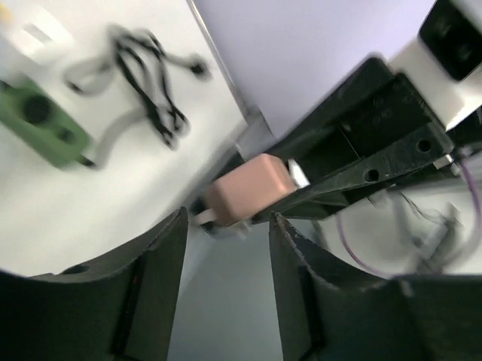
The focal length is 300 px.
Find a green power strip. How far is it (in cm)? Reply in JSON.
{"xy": [38, 119], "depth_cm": 30.3}
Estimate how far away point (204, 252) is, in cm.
51.6
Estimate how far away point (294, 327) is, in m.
0.08
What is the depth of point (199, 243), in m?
0.51
